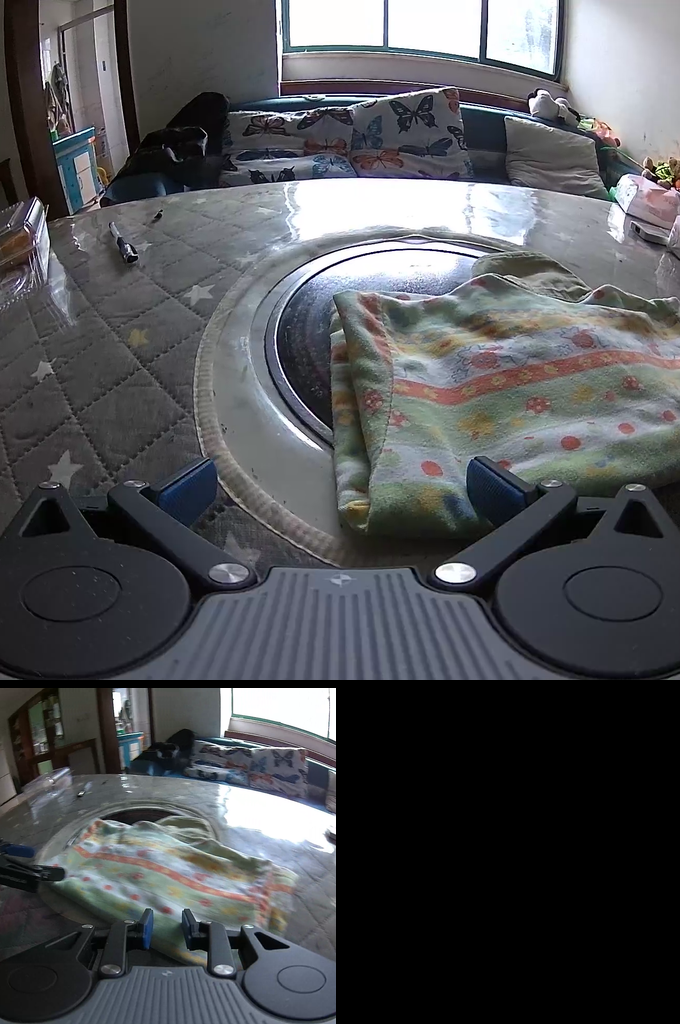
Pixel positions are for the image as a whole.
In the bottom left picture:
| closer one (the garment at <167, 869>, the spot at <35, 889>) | The spot at <35, 889>. |
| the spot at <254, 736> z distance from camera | 1.69 m. |
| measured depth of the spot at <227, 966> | 0.05 m. |
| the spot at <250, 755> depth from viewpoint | 1.49 m. |
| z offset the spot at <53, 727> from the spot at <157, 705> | 0.75 m. |
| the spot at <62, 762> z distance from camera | 2.51 m. |
